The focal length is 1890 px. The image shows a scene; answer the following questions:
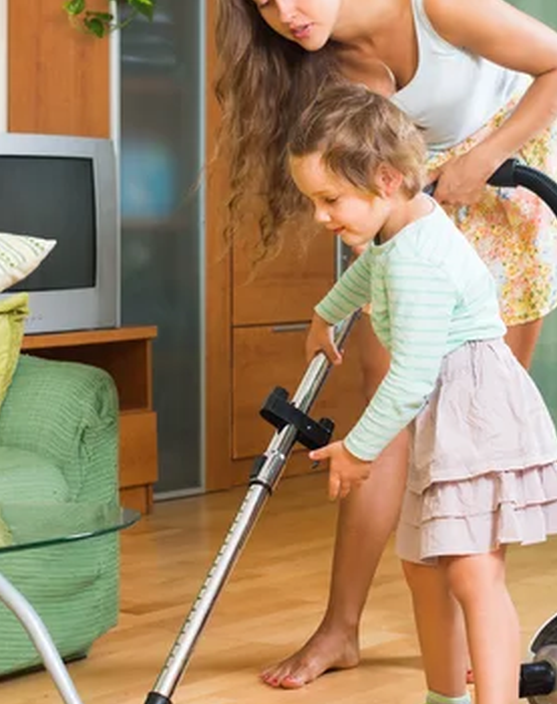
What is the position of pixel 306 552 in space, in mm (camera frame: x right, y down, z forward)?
(61, 435, 4104)

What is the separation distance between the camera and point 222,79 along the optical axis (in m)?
2.76

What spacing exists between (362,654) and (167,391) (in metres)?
1.93

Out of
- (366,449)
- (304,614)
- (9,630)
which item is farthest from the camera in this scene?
(304,614)

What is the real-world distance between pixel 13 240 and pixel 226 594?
0.85 meters

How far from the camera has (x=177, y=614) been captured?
3.46 m

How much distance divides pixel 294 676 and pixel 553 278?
0.74 metres

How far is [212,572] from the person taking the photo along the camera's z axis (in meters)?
2.43

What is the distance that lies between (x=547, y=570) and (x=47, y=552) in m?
1.29

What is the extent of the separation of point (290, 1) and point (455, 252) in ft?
1.53

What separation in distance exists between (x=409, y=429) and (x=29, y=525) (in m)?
0.78

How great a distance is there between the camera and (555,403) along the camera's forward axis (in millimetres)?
5668

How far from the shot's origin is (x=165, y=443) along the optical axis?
4954 mm

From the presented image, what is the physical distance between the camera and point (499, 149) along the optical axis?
8.44ft

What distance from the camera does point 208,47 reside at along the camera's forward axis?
4.95 meters

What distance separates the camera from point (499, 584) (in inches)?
94.9

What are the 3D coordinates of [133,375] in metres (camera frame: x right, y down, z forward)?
(-0.36, 0.06, 4.76)

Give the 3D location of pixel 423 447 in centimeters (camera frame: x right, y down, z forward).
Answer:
(19, 12, 243)

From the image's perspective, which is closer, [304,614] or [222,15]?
[222,15]

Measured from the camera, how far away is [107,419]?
123 inches

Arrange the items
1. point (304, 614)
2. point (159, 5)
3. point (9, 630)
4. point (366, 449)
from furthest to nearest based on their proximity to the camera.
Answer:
point (159, 5), point (304, 614), point (9, 630), point (366, 449)

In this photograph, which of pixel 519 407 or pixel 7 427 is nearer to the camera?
pixel 519 407

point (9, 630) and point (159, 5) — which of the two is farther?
point (159, 5)
